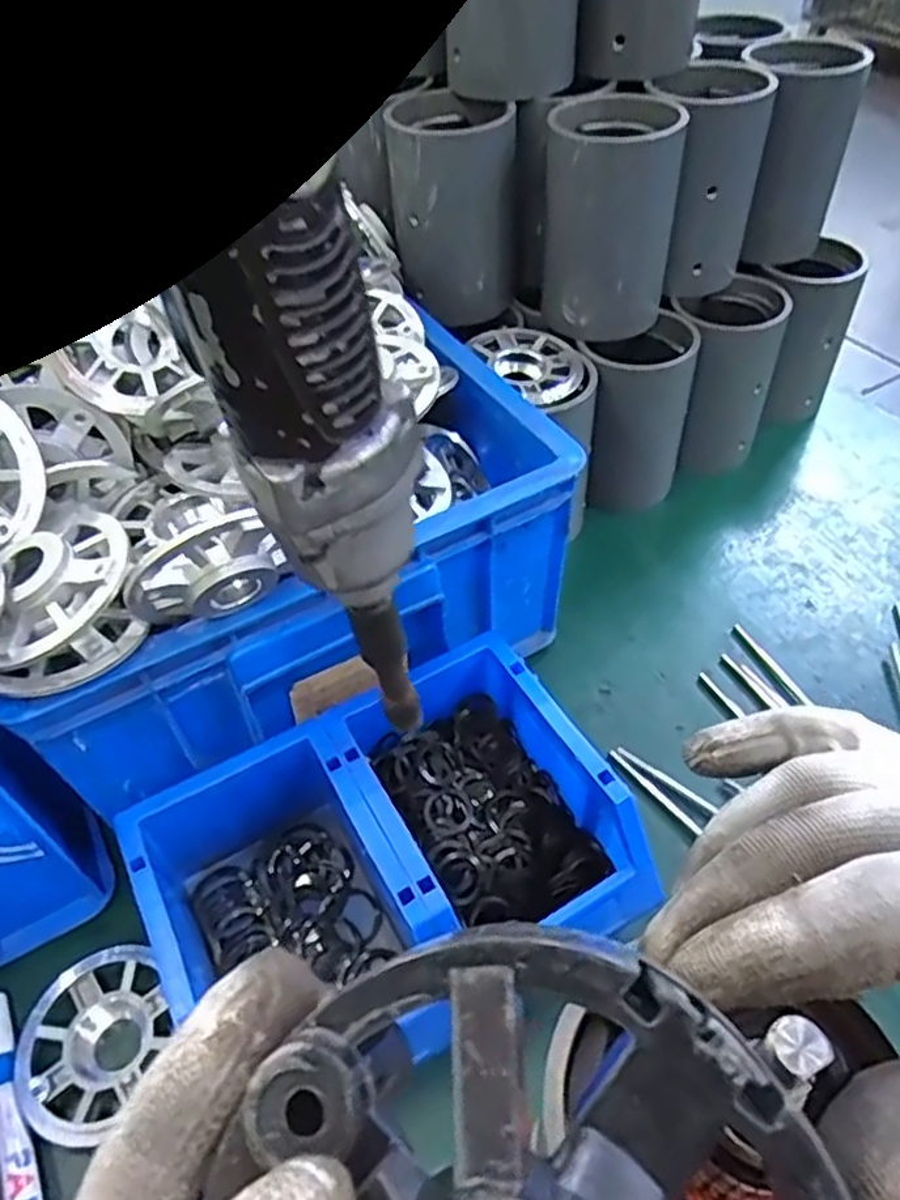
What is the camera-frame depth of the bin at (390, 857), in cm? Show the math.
Edges: (144, 934), (628, 787)
Actual span across the line of sight ~ 24.4 cm
Apparent span = sqrt((628 - 144)**2 + (934 - 787)**2) = 506 px
Focal length ~ 780 px
Distance = focal length * actual span / apparent span = 780 * 24.4 / 506 = 37.6 cm
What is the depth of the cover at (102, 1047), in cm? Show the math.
Edges: (149, 948), (29, 1127)
Actual span across the line of sight ~ 9.9 cm
Apparent span = sqrt((149 - 29)**2 + (1127 - 948)**2) = 216 px
Distance = focal length * actual span / apparent span = 780 * 9.9 / 216 = 35.8 cm
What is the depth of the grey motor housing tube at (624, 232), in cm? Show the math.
Edges: (619, 92), (608, 342)
Actual span across the line of sight ~ 16.1 cm
Apparent span = sqrt((619 - 608)**2 + (342 - 92)**2) = 250 px
Distance = focal length * actual span / apparent span = 780 * 16.1 / 250 = 50.2 cm
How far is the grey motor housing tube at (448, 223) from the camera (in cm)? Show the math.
Edges: (448, 89), (448, 328)
Actual span across the line of sight ~ 16.0 cm
Apparent span = 328 - 89 = 239 px
Distance = focal length * actual span / apparent span = 780 * 16.0 / 239 = 52.2 cm
